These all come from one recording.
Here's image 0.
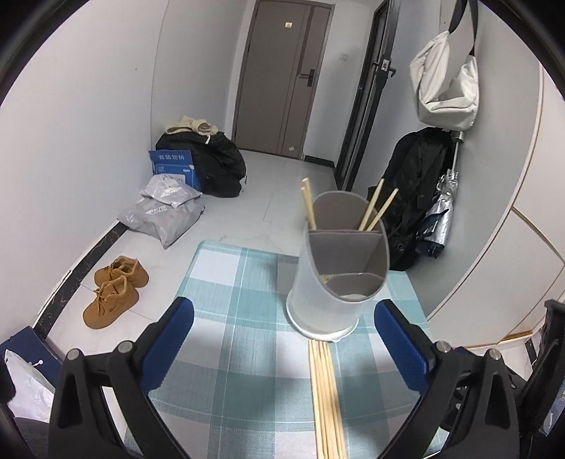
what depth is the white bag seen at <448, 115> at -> Its depth is about 0.319 m.
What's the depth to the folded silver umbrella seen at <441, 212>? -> That's 0.407 m.
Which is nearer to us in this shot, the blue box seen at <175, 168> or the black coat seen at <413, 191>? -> Closer: the black coat
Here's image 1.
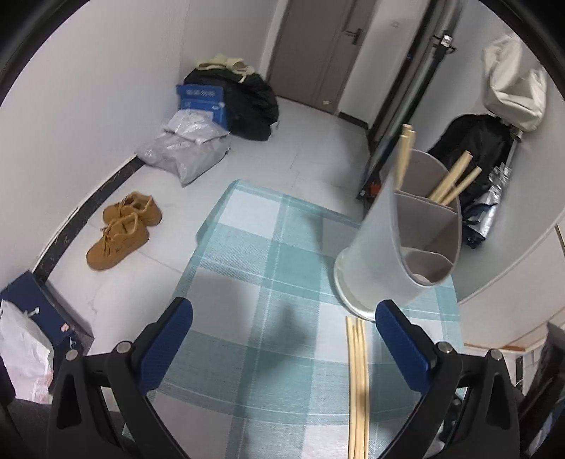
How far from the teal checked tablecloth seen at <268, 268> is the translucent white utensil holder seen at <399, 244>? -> That's roughly 0.152 m.
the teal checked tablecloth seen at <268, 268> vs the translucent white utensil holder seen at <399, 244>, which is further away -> The teal checked tablecloth.
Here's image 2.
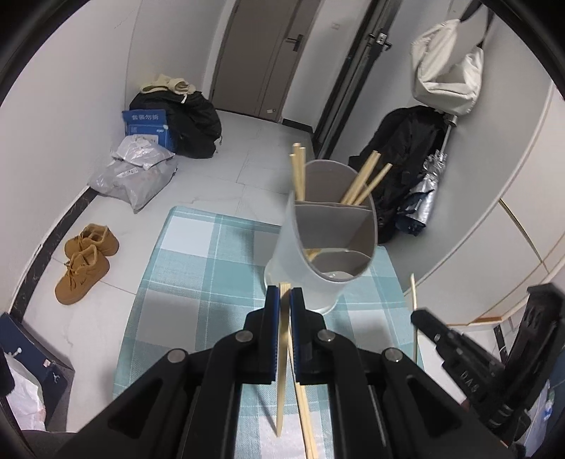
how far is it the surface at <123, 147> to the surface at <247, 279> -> Around 1.100 m.
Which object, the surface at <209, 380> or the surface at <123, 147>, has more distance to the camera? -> I'd go with the surface at <123, 147>.
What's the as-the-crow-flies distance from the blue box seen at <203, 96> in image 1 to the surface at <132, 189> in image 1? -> They're about 0.597 m apart.
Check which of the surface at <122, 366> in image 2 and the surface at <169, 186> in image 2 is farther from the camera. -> Looks like the surface at <169, 186> in image 2.
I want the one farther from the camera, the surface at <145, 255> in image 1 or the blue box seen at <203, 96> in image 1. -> The blue box seen at <203, 96> in image 1 sits farther back.
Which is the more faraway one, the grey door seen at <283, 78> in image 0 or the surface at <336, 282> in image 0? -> Looks like the grey door seen at <283, 78> in image 0.
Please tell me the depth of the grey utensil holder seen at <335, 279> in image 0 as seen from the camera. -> I'd estimate 0.238 m.
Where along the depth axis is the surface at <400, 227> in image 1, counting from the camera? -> Roughly 0.201 m.
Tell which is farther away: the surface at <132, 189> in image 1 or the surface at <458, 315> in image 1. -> It's the surface at <132, 189> in image 1.
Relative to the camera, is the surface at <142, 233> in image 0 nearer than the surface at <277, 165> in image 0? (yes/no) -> Yes.
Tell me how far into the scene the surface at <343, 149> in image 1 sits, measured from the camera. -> Approximately 1.529 m.
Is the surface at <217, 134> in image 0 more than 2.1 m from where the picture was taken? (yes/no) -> No.
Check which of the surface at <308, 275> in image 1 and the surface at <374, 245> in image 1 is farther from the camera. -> The surface at <308, 275> in image 1 is farther.
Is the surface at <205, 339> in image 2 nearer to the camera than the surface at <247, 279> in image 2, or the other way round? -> The surface at <205, 339> in image 2.
